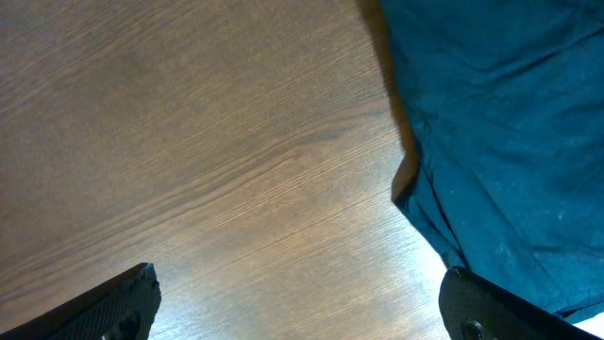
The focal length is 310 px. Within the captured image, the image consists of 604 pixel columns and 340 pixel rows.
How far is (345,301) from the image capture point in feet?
1.143

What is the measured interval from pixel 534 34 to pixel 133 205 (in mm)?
416

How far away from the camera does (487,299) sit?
0.073 m

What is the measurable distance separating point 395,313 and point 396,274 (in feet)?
0.161

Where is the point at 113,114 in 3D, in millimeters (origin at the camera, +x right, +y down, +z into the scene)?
(-191, -56, 312)

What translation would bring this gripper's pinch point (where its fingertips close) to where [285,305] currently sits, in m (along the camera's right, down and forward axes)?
(-0.016, 0.122, 0.255)

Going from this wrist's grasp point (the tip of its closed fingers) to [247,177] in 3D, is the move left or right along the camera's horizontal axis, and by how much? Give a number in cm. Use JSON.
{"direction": "left", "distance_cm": 5.4}

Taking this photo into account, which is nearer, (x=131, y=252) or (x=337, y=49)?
(x=337, y=49)

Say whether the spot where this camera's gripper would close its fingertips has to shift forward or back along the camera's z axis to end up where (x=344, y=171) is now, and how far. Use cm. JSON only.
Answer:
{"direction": "forward", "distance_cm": 22.5}

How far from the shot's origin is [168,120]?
1.026ft

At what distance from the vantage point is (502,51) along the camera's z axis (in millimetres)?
262

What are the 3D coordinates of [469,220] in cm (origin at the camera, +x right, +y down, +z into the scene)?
(17.2, 5.2, 30.8)

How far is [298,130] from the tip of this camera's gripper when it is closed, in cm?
23.0

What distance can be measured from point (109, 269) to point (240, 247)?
0.499ft

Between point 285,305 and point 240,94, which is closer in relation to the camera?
point 240,94

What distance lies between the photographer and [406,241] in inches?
13.14

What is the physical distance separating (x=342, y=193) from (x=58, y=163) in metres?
0.302

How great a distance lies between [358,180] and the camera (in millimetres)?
322

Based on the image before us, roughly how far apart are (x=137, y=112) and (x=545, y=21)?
38.3cm

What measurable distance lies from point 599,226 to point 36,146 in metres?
0.573

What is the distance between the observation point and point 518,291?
0.324m

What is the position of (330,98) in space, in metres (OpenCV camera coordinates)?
(0.032, -0.070, 0.307)

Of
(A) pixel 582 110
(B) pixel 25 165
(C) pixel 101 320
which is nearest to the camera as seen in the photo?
(C) pixel 101 320

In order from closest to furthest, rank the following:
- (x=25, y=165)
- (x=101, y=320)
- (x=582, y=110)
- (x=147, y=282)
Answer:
(x=101, y=320), (x=147, y=282), (x=582, y=110), (x=25, y=165)

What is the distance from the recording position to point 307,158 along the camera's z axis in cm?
31.8

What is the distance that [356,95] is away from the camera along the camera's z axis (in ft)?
1.005

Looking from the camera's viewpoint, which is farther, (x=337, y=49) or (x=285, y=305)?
(x=285, y=305)
